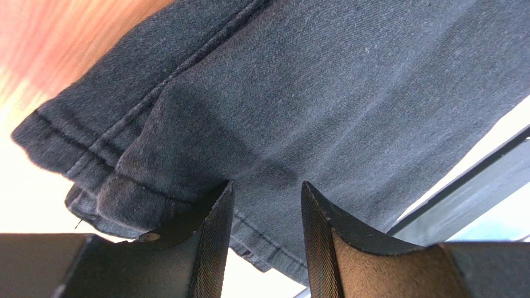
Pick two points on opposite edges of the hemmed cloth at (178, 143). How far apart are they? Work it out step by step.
True size ≈ 27.0 cm
Edges: (16, 143), (475, 143)
Apparent size = 475 - 16 = 459 px
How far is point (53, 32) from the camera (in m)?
0.110
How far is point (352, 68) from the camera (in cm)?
12.7
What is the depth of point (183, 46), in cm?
10.6
